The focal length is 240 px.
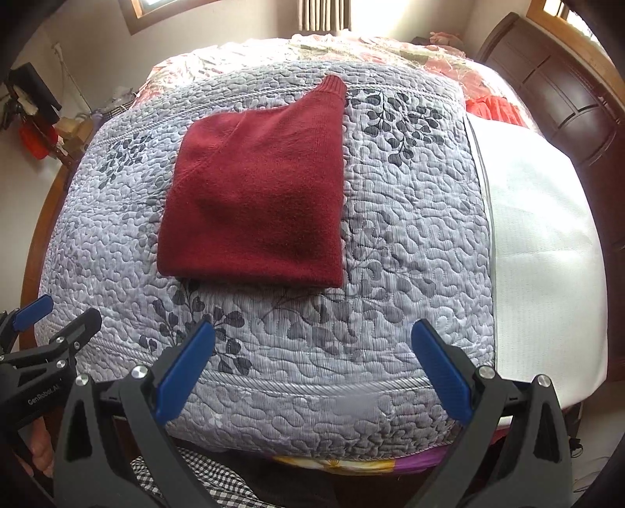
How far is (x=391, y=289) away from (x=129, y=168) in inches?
22.00

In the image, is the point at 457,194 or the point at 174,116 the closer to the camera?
the point at 457,194

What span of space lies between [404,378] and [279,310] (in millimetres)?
178

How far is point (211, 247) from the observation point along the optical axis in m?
0.268

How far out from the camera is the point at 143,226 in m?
0.330

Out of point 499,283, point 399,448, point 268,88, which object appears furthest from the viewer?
point 268,88

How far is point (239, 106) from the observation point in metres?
0.386

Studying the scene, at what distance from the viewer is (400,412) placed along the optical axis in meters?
0.240

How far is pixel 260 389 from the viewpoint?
10.18 inches

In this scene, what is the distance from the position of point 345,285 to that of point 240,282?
0.128 metres

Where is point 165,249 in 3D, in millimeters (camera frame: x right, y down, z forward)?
(-187, -9, 259)

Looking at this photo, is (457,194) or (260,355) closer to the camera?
(260,355)

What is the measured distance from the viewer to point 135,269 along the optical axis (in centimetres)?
30.4

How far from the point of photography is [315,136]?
0.289m

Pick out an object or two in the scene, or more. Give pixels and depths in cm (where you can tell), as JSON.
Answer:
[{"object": "grey quilted bedspread", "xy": [406, 242], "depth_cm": 31.2}, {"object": "white sheet", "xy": [539, 250]}, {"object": "dark red sweater", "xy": [258, 203], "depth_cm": 27.3}]

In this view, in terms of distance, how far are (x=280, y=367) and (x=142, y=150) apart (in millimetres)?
522

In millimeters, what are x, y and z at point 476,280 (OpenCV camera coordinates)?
(244, 35, 299)

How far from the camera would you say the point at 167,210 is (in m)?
0.260
